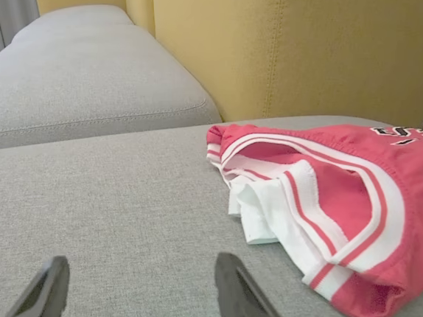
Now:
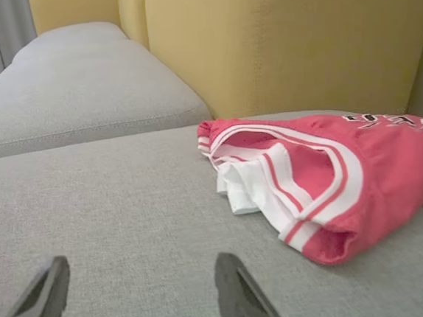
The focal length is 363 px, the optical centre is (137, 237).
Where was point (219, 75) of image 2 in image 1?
[230, 70]
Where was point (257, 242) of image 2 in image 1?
[276, 283]
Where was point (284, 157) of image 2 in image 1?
[309, 177]
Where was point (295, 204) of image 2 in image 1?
[325, 241]
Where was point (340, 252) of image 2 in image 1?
[380, 308]
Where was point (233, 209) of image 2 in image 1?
[248, 238]
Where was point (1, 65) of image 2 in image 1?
[1, 45]
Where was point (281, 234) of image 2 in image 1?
[305, 277]
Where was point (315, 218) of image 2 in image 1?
[351, 264]
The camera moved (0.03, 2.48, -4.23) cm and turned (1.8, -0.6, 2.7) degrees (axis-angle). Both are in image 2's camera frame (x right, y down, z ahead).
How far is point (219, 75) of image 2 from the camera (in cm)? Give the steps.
Same point in image 1: (230, 70)
Lens distortion: small
Without the rotation = (230, 70) rotated by (-1.8, 0.6, -2.7) degrees = (225, 79)
Shift in x = 225 − 219 = 6 px, too small to triangulate
Depth by eye ≈ 67.1 cm
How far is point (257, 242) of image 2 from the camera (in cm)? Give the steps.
Same point in image 1: (276, 283)
Lens distortion: small
Without the rotation = (276, 283) rotated by (-1.8, 0.6, -2.7) degrees = (283, 288)
Shift in y = 288 − 242 = 46 px
Pixels from centre = 288 − 237 = 51 px
Depth = (focal length × move down − pixels from centre × move ahead) / shift = (363 × 2.48 − 51 × (-4.23)) / 46 = (900.24 − (-215.73)) / 46 = 1115.97 / 46 = 24.3 cm
